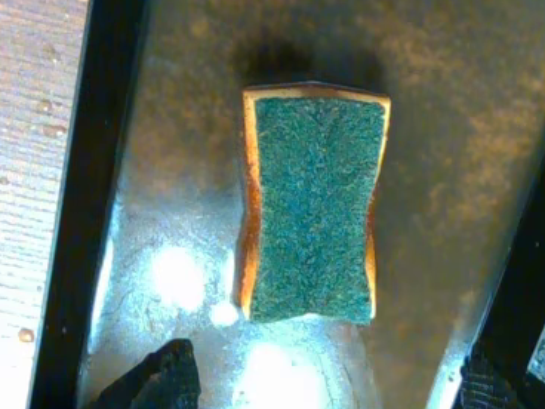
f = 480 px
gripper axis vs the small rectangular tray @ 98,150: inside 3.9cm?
No
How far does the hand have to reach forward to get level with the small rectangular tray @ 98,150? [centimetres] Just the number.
9.2
